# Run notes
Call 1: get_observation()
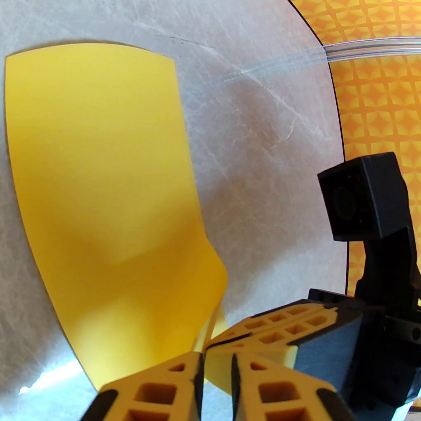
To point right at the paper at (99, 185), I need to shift four centimetres to the left and five centimetres up.
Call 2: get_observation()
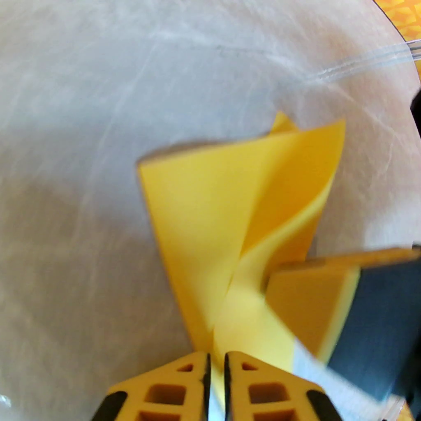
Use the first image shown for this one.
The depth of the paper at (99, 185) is eleven centimetres.
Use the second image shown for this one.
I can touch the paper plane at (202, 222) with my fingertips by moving zero centimetres to the right, four centimetres up and two centimetres forward.
